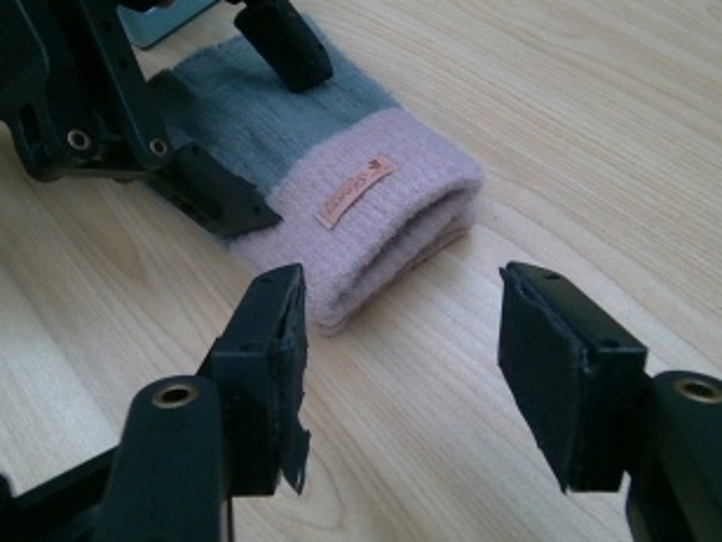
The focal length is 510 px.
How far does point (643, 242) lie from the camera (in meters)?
0.196

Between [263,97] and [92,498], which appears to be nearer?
[92,498]

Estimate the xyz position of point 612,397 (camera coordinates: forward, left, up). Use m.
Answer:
(0.071, -0.035, -0.018)

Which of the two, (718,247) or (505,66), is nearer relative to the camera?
(718,247)

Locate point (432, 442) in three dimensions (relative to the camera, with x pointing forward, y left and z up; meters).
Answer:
(0.165, -0.023, -0.055)

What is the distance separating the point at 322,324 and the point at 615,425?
0.368ft

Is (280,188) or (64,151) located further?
(280,188)

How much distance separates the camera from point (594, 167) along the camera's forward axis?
0.703 feet

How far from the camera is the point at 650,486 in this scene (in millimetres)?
67

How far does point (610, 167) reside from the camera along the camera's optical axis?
21.4cm

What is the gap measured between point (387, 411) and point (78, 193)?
0.164 meters

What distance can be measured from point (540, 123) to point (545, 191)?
0.038 meters

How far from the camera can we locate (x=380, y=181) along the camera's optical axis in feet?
0.547

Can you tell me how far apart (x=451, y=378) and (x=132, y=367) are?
0.371ft

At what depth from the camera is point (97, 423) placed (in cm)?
17.3

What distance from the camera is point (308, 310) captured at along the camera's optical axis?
0.168 m

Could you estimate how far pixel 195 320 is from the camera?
0.190 meters
